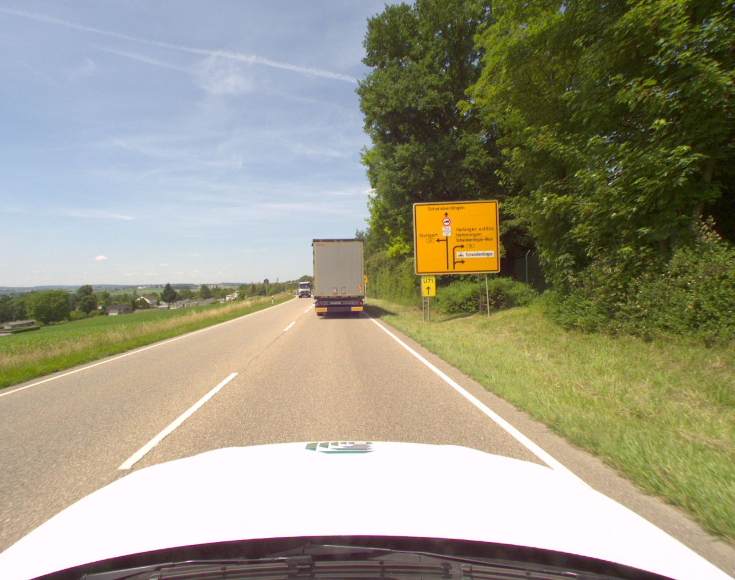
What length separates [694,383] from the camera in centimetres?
624

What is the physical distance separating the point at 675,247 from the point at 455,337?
528 cm

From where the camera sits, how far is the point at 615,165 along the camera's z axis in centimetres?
896

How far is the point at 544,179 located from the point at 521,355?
6.71 m

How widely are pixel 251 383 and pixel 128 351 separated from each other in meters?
7.17

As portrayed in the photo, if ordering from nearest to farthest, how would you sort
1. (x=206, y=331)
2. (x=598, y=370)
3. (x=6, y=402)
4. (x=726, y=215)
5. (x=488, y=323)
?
(x=6, y=402)
(x=598, y=370)
(x=726, y=215)
(x=488, y=323)
(x=206, y=331)

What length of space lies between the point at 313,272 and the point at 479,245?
7.56 meters

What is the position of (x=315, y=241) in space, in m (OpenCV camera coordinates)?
(-2.62, -2.32, 19.84)

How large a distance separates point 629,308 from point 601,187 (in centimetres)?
276

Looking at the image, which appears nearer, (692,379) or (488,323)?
(692,379)

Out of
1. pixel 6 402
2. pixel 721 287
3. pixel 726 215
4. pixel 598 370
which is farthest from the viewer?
pixel 726 215

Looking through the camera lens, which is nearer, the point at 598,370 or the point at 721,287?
the point at 598,370

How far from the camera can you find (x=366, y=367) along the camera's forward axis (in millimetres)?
8051

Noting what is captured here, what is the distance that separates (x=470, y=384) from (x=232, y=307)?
3060cm

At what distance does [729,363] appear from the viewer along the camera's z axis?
7028 millimetres

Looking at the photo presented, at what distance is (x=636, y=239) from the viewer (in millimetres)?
10354

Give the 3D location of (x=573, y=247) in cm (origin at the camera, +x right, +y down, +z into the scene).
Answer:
(621, -128, 1314)

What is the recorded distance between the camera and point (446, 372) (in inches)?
294

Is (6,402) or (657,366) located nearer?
(6,402)

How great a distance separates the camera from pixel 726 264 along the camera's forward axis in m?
8.71

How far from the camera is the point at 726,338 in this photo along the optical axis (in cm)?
756

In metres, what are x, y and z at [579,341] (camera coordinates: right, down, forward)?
(4.92, 1.18, 10.15)

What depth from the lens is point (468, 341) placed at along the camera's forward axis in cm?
1064
